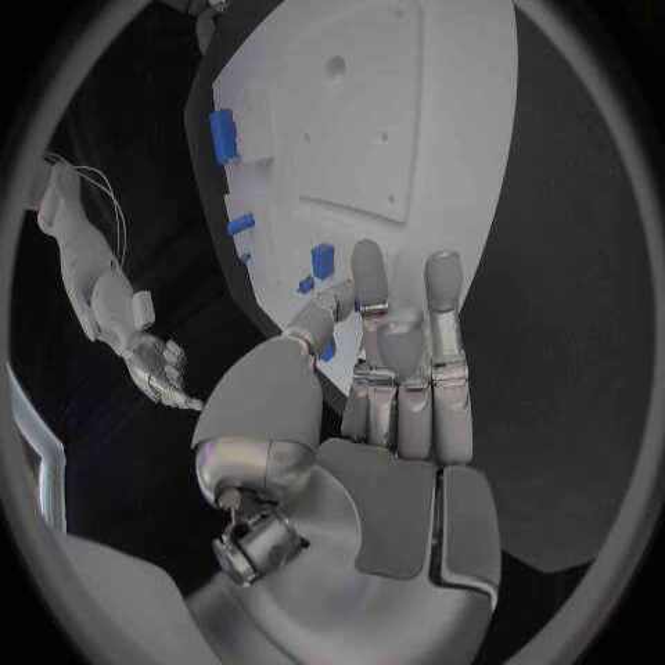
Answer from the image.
How far does the camera sit from the spot at pixel (261, 132)? Use a full sentence.
The spot at pixel (261, 132) has a depth from the camera of 5.5 inches.

quick check: the spot at pixel (173, 250) or the spot at pixel (227, 147) closer to cam? Use a full sentence.
In this photo, of the spot at pixel (173, 250) and the spot at pixel (227, 147), the one closer to the camera is the spot at pixel (227, 147).

Compute the depth of the spot at pixel (434, 240) in camera coordinates. Use a full sentence.
Relative to the camera, the spot at pixel (434, 240) sits at a depth of 4.1 inches.

What distance is the spot at pixel (304, 286) from the camera at? Use a full sentence.
As far as I can tell, the spot at pixel (304, 286) is 8.2 inches from the camera.

Pick the farther one: the spot at pixel (496, 306) or the spot at pixel (234, 191). Use a full sentence.
Given the spot at pixel (496, 306) and the spot at pixel (234, 191), the farther one from the lens is the spot at pixel (234, 191).

